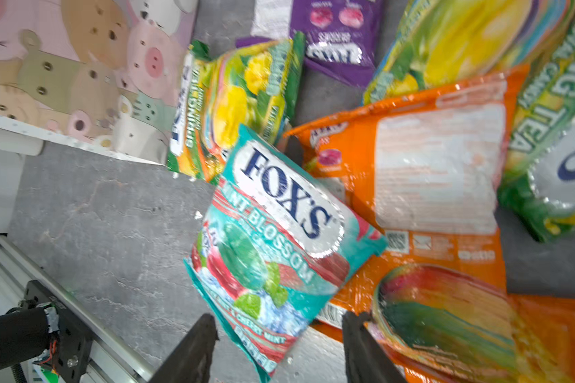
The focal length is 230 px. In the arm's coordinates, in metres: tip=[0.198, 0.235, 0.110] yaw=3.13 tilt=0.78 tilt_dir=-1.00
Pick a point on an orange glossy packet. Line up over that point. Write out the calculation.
Orange glossy packet: at (409, 156)
Going straight down, the gripper lands at: (317, 295)
Offset right in the picture ≈ 0.055 m
Offset up in the picture ≈ 0.074 m
Picture right, in the arm's axes = (cos(yaw), sin(yaw)) = (cos(3.13), sin(3.13)) = (-1.000, 0.012)
Picture up, in the arm's axes = (-sin(yaw), cos(yaw)) = (-0.012, -1.000)
Move = offset right × picture right + offset up × picture up = 0.055 × (-1.000, 0.012) + 0.074 × (-0.012, -1.000) = (-0.056, -0.073) m
Target = tip + move = (0.198, 0.235) + (-0.056, -0.073) = (0.142, 0.162) m
Distance to move = √((-0.056)² + (-0.073)²) = 0.092 m
Already lined up (within 0.02 m)? 0.092 ≥ 0.02, so no
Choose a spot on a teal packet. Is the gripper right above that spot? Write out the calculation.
Teal packet: at (282, 245)
Going straight down, the gripper lands at: (317, 295)
Offset right in the picture ≈ -0.022 m
Offset up in the picture ≈ 0.029 m
Picture right, in the arm's axes = (cos(yaw), sin(yaw)) = (cos(3.13), sin(3.13)) = (-1.000, 0.012)
Picture up, in the arm's axes = (-sin(yaw), cos(yaw)) = (-0.012, -1.000)
Move = offset right × picture right + offset up × picture up = -0.022 × (-1.000, 0.012) + 0.029 × (-0.012, -1.000) = (0.022, -0.029) m
Target = tip + move = (0.198, 0.235) + (0.022, -0.029) = (0.220, 0.206) m
Distance to move = √(0.022² + (-0.029)²) = 0.036 m
Lined up (within 0.02 m)? 0.036 ≥ 0.02, so no
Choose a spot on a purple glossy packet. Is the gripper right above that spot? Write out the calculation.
Purple glossy packet: at (339, 24)
Going straight down, the gripper lands at: (317, 295)
Offset right in the picture ≈ 0.020 m
Offset up in the picture ≈ 0.182 m
Picture right, in the arm's axes = (cos(yaw), sin(yaw)) = (cos(3.13), sin(3.13)) = (-1.000, 0.012)
Picture up, in the arm's axes = (-sin(yaw), cos(yaw)) = (-0.012, -1.000)
Move = offset right × picture right + offset up × picture up = 0.020 × (-1.000, 0.012) + 0.182 × (-0.012, -1.000) = (-0.022, -0.182) m
Target = tip + move = (0.198, 0.235) + (-0.022, -0.182) = (0.176, 0.053) m
Distance to move = √((-0.022)² + (-0.182)²) = 0.183 m
Lined up (within 0.02 m)? 0.183 ≥ 0.02, so no
